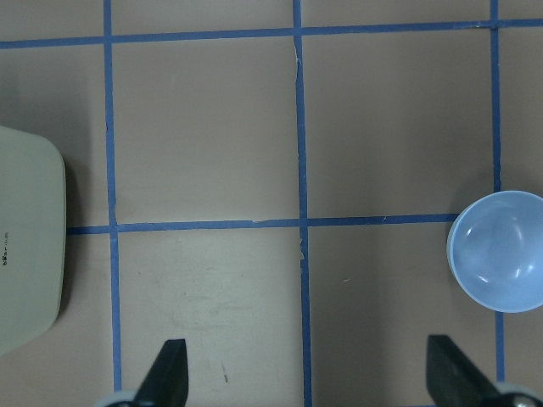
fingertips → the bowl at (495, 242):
41 cm
